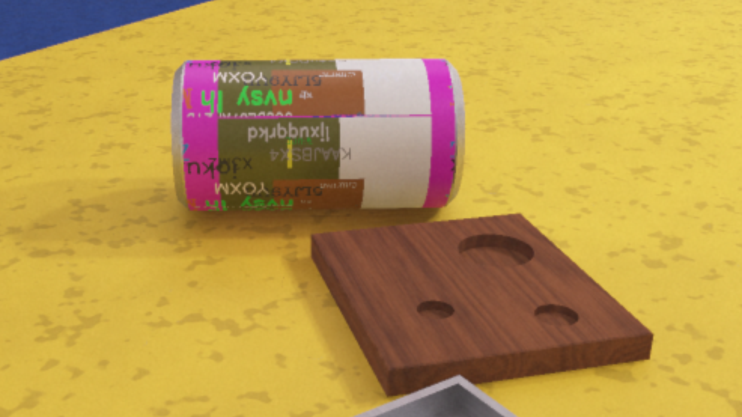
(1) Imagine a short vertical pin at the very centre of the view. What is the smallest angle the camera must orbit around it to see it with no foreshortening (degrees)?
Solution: 23 deg.
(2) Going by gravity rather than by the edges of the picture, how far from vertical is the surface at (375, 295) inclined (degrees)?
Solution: 90 deg.
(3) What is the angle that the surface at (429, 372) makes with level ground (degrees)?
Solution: 89 deg.
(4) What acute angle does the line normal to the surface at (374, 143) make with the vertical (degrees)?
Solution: 78 deg.
